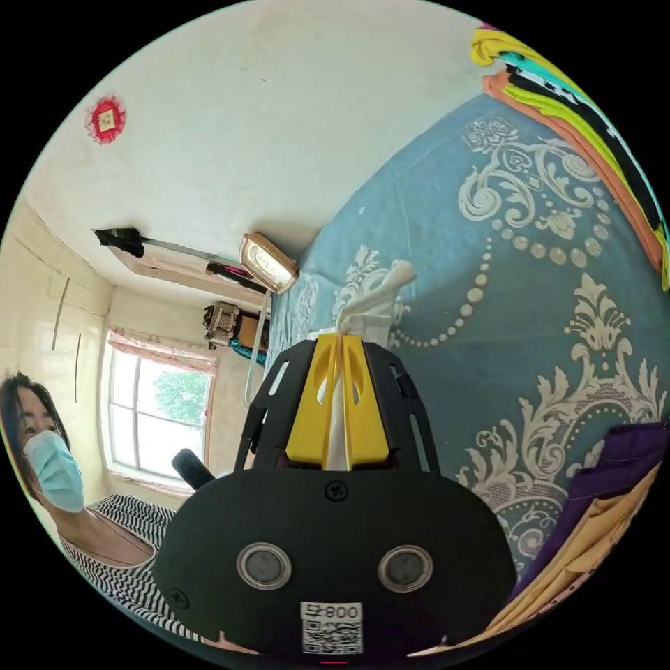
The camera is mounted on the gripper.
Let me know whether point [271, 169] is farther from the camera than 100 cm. no
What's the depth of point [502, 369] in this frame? 16.0 cm
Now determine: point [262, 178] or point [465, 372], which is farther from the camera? point [262, 178]
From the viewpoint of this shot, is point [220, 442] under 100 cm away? no
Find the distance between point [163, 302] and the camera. 255.2 cm
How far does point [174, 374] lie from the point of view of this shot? 270.9 cm
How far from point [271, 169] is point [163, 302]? 344.2 cm
